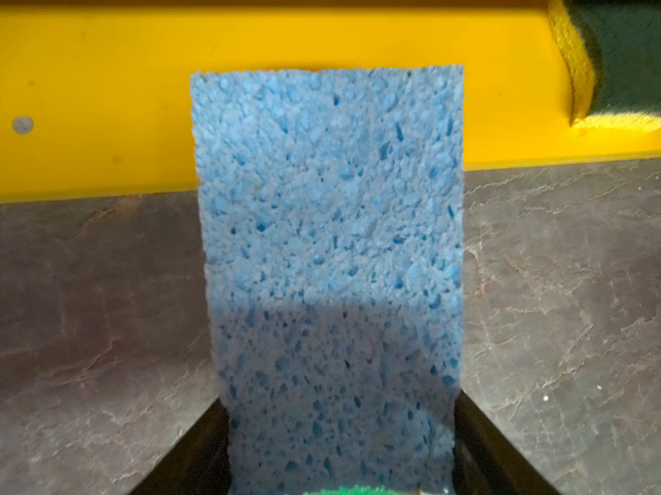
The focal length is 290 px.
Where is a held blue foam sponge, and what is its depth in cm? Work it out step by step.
Position in the image: (329, 252)
Opposite edges: (206, 280), (461, 280)
Span in pixels = 461 - 206 = 255 px
Physical span ≈ 7.1 cm
Depth = focal length · physical span / span in pixels = 290 · 7.1 / 255 = 8.1 cm
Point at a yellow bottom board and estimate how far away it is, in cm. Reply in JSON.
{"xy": [116, 99], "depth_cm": 16.1}
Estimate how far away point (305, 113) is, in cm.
7.7
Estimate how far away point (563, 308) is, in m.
0.19
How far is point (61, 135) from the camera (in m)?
0.15
